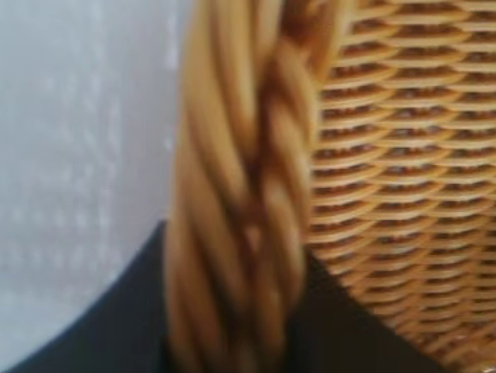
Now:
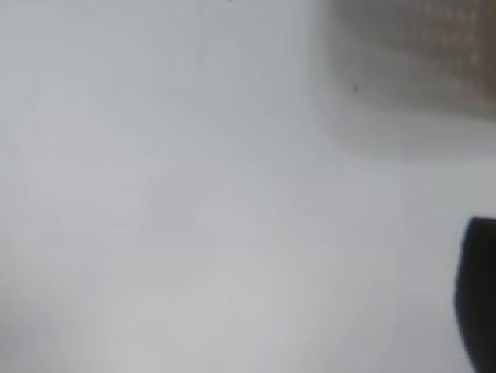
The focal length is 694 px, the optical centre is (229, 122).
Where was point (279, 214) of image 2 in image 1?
out of view
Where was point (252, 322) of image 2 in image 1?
out of view
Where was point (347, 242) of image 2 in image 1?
out of view
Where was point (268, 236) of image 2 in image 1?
out of view
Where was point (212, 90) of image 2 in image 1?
out of view
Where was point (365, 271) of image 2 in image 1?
out of view
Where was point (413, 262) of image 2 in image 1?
out of view
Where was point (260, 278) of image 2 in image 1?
out of view
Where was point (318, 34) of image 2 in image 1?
out of view
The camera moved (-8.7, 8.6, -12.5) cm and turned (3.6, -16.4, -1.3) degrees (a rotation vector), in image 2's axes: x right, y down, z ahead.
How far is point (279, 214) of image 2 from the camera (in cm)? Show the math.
Same point in image 1: out of view, so can't triangulate
Estimated depth ≈ 31.6 cm
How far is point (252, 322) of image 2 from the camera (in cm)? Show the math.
Same point in image 1: out of view, so can't triangulate
Estimated depth ≈ 33.5 cm
